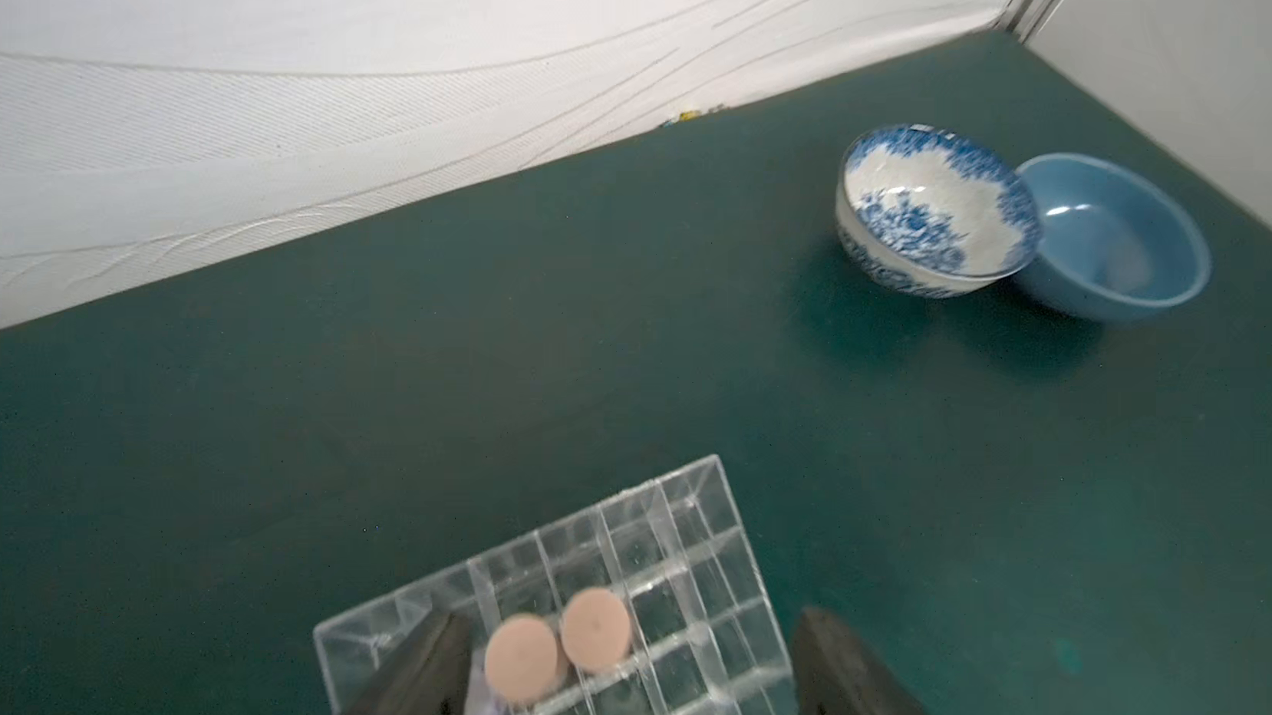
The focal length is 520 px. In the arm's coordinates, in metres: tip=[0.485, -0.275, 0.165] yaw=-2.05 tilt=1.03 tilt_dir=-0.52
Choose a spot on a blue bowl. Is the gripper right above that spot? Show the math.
Blue bowl: pixel (1118, 263)
Spot straight below the gripper: (607, 671)
Error right in the picture: about 0.319 m
Error up in the picture: about 0.210 m
Picture right, in the arm's axes = (cos(yaw), sin(yaw)) = (cos(-2.05), sin(-2.05)) = (-0.461, -0.887)
Picture up, in the arm's axes = (-sin(yaw), cos(yaw)) = (0.887, -0.461)
Move = error right * picture right + error up * picture up = 0.319 * (-0.461, -0.887) + 0.210 * (0.887, -0.461) = (0.039, -0.380) m
New position = tip + move = (0.485, -0.275) + (0.039, -0.380) = (0.524, -0.655) m
Length of the move = sqrt(0.039^2 + (-0.380)^2) = 0.382 m
Lined up (within 0.02 m)? 0.382 >= 0.02, so no
